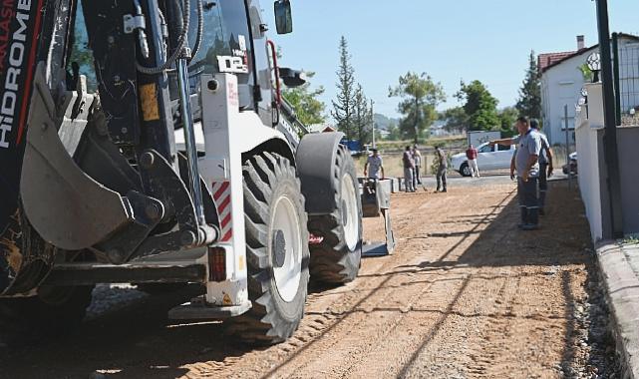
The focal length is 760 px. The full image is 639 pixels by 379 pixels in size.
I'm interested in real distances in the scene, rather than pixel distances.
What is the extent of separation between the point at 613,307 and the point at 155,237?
11.3 feet

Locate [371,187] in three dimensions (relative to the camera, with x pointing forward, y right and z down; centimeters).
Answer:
(973, 66, -3)

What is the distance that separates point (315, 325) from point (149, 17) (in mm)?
2975

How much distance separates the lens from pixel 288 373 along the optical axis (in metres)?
5.14

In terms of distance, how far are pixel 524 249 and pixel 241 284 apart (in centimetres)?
573

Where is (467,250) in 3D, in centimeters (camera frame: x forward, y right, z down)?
(1005, 194, 81)

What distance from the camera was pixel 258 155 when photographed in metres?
5.90

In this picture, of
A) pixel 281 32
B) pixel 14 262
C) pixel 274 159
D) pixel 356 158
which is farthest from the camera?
pixel 356 158

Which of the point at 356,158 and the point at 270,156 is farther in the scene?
the point at 356,158

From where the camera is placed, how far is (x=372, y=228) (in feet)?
46.6

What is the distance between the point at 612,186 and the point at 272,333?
503 cm

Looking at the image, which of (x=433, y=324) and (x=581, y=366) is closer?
(x=581, y=366)

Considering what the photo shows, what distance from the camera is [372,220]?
51.6 ft

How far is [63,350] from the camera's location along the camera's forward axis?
622 centimetres

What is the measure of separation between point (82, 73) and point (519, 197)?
26.3 ft

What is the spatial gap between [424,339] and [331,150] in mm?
2634

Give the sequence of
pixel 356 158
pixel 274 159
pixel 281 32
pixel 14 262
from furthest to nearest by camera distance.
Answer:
pixel 356 158 → pixel 281 32 → pixel 274 159 → pixel 14 262

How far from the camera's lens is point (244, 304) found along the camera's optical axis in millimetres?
5055

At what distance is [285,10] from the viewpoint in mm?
7684

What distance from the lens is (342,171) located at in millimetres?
7969

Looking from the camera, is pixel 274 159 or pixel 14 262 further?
pixel 274 159

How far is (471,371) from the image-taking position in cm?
498

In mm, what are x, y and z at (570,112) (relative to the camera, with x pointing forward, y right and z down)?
(44344, 14602, -4491)
